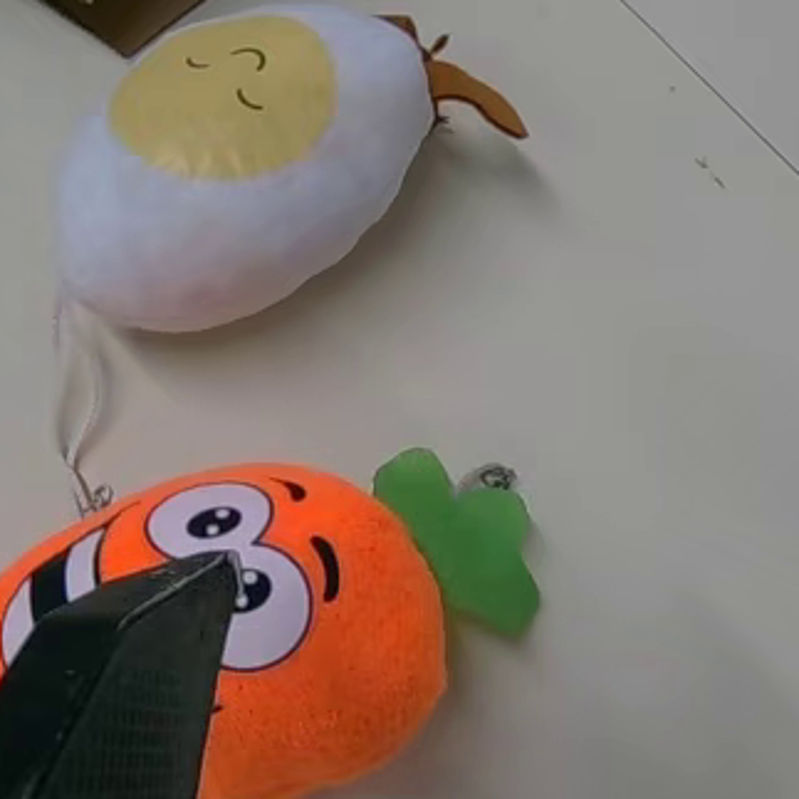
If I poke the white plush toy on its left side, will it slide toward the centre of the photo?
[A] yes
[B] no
A

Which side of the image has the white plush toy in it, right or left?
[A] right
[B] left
B

